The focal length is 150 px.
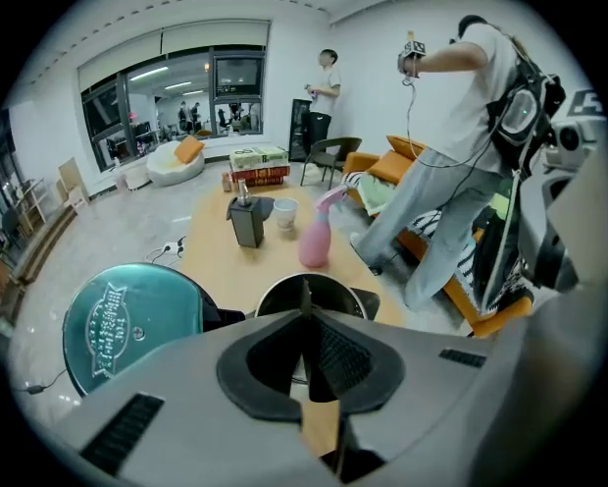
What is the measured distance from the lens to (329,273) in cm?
37.9

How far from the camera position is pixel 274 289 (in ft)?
0.424

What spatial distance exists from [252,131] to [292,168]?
127.0 cm

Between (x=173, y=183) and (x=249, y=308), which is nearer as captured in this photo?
(x=249, y=308)

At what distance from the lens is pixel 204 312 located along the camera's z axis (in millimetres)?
75

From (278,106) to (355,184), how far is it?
7.199ft

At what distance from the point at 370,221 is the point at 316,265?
3.857 ft

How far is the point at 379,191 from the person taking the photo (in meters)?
1.039

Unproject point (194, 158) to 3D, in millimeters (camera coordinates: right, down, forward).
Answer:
(-1580, -1218, 1672)

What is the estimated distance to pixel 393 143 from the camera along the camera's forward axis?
100.4cm

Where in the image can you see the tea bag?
(305, 300)

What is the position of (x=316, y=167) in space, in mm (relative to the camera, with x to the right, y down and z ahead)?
(181, -1138, 2059)

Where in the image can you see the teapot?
(273, 294)

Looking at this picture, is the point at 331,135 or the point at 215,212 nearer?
the point at 215,212

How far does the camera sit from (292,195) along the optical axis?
64.9cm

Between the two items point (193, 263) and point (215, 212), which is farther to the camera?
point (215, 212)

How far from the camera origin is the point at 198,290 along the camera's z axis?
79 millimetres

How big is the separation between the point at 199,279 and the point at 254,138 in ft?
9.512

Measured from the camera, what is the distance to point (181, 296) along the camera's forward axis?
0.216 ft
